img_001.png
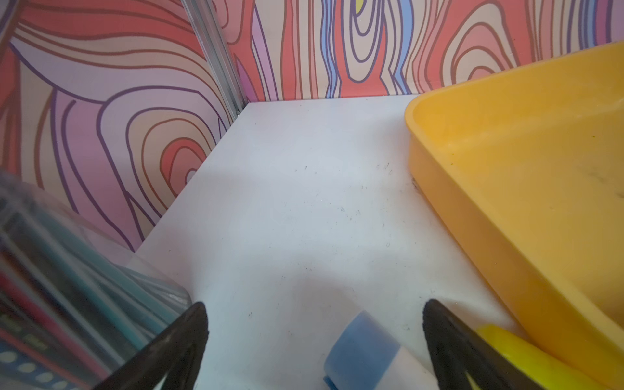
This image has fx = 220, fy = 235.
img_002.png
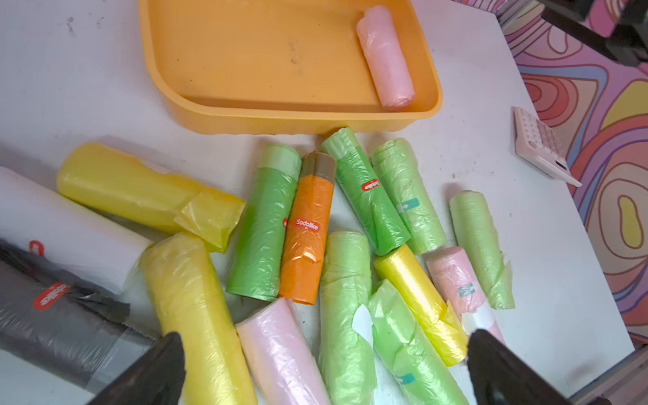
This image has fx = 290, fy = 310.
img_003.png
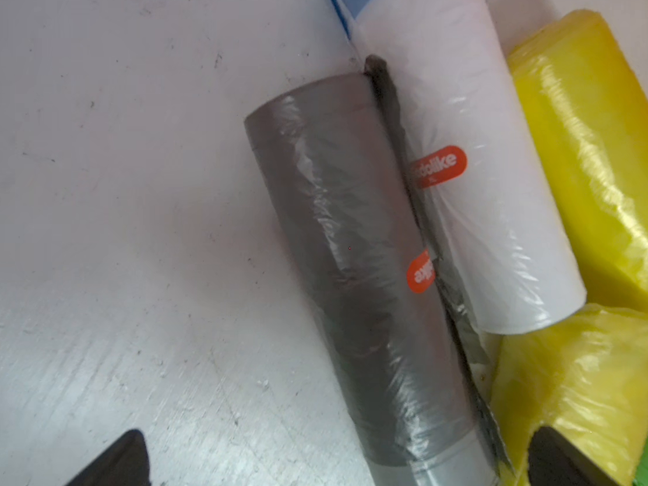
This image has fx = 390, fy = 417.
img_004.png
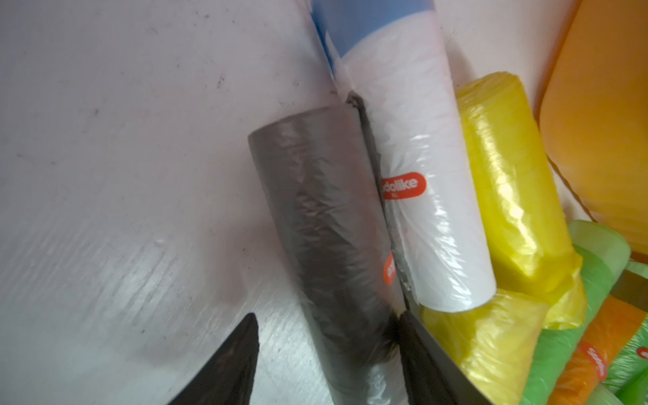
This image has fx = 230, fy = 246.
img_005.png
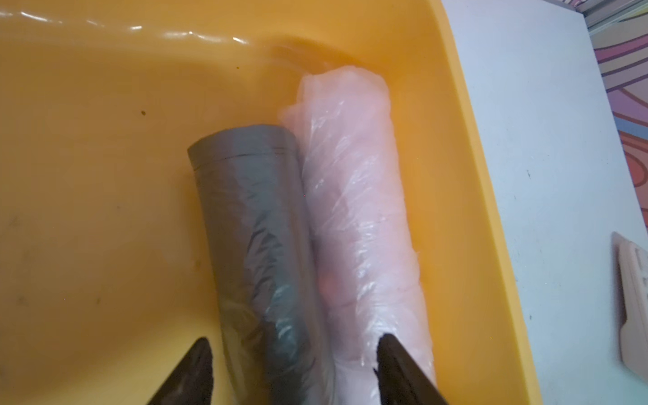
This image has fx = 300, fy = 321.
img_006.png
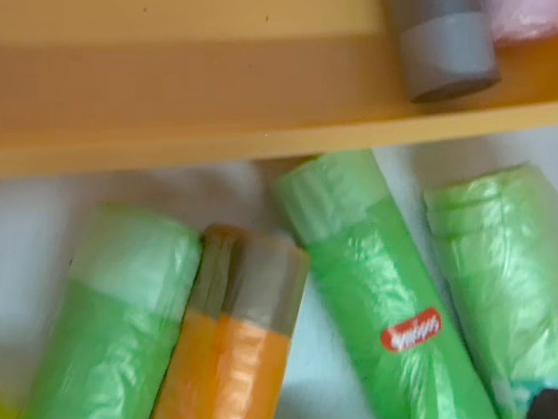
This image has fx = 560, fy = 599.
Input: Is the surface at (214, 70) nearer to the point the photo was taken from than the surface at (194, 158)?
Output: no
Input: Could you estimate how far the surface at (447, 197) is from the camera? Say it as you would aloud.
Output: two hundred forty-three millimetres
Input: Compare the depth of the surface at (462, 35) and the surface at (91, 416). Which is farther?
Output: the surface at (462, 35)
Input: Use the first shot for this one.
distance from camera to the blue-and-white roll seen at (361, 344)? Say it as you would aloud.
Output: one hundred twenty-seven millimetres
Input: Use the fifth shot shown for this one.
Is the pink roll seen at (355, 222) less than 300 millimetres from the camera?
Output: yes
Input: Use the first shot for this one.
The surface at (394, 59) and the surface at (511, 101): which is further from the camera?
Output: the surface at (394, 59)
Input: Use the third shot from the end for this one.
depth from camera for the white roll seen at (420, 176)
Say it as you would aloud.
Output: ninety-four millimetres
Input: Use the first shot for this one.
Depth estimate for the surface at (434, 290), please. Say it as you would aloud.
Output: one hundred seventy-five millimetres
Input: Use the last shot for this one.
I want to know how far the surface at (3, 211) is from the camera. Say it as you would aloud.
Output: two hundred twenty millimetres
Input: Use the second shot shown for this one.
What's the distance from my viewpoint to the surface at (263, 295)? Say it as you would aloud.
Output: two hundred fifty-six millimetres
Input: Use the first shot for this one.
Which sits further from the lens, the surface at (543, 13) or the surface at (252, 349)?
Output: the surface at (543, 13)
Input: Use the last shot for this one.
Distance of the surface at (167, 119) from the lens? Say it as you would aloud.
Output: two hundred thirty-nine millimetres
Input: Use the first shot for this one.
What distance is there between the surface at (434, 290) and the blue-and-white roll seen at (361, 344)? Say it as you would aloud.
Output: eighty-four millimetres
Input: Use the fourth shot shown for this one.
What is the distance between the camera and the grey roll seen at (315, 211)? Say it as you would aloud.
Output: seventy-six millimetres
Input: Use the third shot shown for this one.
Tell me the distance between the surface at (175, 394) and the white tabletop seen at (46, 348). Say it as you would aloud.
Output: forty-five millimetres
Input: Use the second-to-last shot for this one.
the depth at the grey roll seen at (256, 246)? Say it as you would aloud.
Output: one hundred nine millimetres
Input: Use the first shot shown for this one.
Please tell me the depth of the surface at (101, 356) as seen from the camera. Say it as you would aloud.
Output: one hundred twenty-four millimetres
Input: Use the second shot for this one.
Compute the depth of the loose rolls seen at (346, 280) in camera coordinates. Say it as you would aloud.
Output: two hundred eighty-three millimetres
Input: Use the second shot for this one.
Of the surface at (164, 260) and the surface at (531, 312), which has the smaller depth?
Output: the surface at (164, 260)
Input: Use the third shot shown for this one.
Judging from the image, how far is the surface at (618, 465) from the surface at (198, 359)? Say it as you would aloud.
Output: one hundred fifty-six millimetres
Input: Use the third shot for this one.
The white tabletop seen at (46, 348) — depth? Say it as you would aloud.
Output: one hundred thirty-six millimetres
